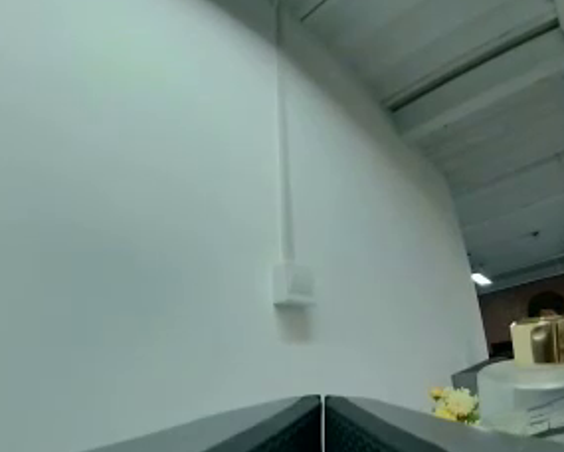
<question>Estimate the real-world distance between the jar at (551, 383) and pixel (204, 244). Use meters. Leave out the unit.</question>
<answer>0.524</answer>
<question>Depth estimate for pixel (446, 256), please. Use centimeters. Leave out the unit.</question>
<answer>161.4</answer>
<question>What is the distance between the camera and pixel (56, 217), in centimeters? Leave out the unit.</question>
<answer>37.9</answer>
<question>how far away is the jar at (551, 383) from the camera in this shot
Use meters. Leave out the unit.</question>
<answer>0.073</answer>
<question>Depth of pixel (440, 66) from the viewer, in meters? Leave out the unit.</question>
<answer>1.422</answer>
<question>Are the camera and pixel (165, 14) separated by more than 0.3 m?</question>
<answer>yes</answer>
